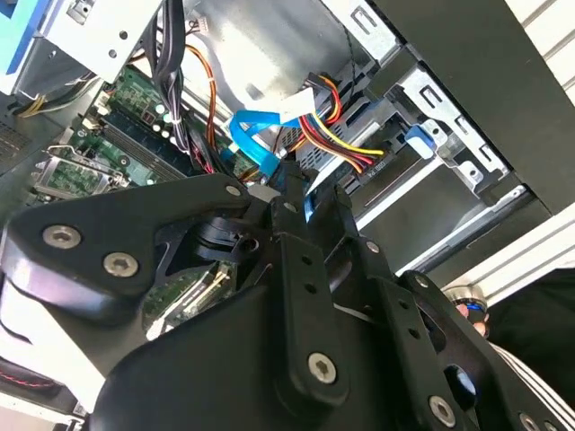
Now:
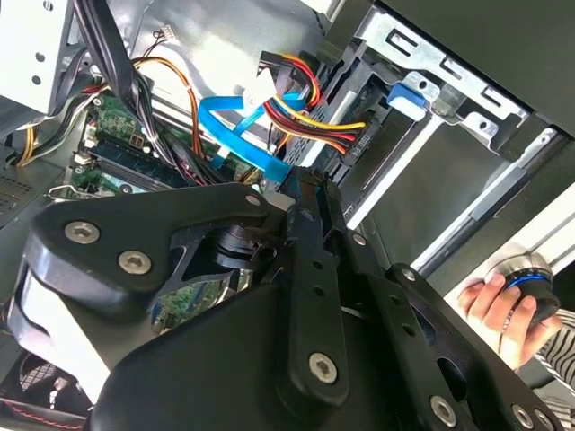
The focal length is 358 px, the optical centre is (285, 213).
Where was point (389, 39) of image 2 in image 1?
[422, 92]
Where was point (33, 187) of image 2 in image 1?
[33, 140]
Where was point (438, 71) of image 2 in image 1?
[452, 124]
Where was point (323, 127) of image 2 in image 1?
[347, 147]
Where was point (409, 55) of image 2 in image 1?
[433, 107]
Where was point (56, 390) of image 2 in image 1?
hidden
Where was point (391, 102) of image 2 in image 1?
[408, 140]
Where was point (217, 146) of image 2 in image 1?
[230, 141]
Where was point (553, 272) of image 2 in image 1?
[488, 304]
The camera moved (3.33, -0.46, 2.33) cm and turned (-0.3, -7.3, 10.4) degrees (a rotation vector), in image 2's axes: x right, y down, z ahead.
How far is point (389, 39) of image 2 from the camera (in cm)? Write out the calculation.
Match in image 1: (422, 92)
Lens distortion: small
With the camera's turn undone = (422, 92) rotated by (0.3, 7.3, -10.4) degrees = (451, 55)
Disparity in x = 451 - 389 = 62 px
Pixels from centre = 451 - 285 = 166 px
Depth = (focal length × move right - pixels from centre × move ahead) / disparity = (358 × 3.33 - 166 × 2.33) / 62 = (1192.14 - 386.78) / 62 = 805.36 / 62 = 13.0 cm
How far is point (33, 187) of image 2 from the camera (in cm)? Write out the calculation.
Match in image 1: (33, 140)
Lens distortion: small
With the camera's turn undone = (33, 140) rotated by (0.3, 7.3, -10.4) degrees = (87, 183)
Disparity in x = 87 - 33 = 54 px
Pixels from centre = 87 - 285 = -198 px
Depth = (focal length × move right - pixels from centre × move ahead) / disparity = (358 × 3.33 - (-198) × 2.33) / 54 = (1192.14 - (-461.34)) / 54 = 1653.48 / 54 = 30.6 cm
